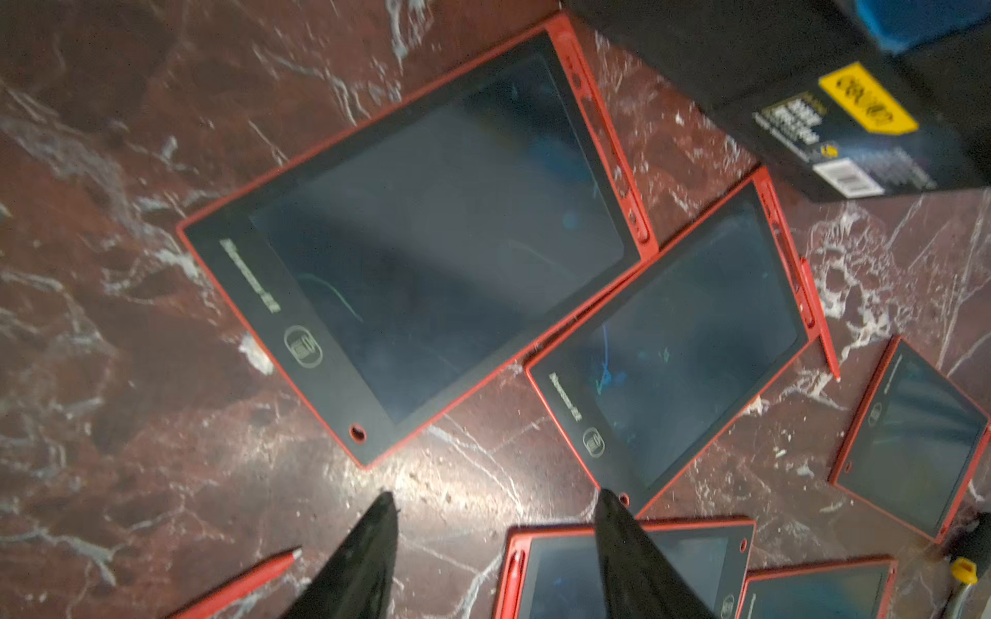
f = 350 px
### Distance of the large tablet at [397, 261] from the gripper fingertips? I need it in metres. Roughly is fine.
Roughly 0.13 m.

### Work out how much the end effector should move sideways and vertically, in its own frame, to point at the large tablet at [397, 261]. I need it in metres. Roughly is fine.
0.05 m left, 0.03 m up.

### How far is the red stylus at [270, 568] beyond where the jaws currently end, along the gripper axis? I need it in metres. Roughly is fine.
Roughly 0.04 m.

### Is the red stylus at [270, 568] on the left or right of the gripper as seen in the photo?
Left.

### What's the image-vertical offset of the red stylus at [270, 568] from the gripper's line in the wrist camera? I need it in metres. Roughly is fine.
0.11 m down.

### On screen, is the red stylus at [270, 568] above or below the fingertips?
Below.

